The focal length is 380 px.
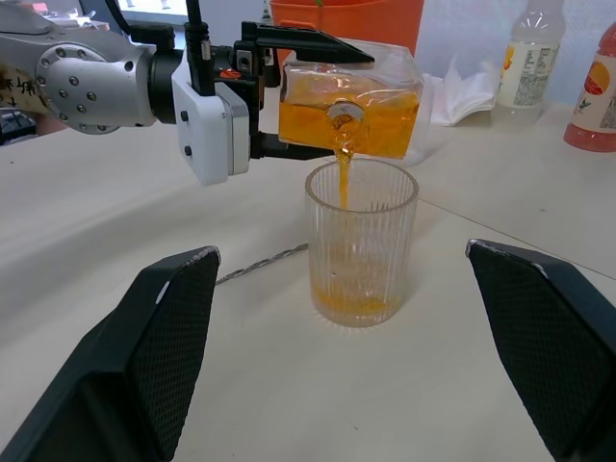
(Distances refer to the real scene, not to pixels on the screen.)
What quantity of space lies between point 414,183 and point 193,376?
6.89 inches

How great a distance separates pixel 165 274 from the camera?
0.07 metres

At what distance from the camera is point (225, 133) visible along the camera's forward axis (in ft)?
0.65

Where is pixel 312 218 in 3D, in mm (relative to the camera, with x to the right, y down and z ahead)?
(2, -5, 227)

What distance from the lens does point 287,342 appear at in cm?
25.0

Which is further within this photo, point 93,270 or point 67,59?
point 93,270

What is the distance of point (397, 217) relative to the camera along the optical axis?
20.8 cm

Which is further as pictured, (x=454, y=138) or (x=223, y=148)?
(x=454, y=138)

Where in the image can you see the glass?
(360, 242)

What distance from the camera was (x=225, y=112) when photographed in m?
0.19

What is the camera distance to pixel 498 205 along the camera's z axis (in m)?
0.37

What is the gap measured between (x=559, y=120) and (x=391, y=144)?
0.46 metres

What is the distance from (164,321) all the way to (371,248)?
0.528ft

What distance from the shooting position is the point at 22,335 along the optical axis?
10.06 inches

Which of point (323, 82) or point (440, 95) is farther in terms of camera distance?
point (440, 95)

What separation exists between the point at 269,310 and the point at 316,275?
0.05 meters

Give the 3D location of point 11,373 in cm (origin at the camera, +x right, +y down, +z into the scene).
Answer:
(-18.6, 9.1, 23.2)

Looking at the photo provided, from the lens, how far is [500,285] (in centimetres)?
8.8
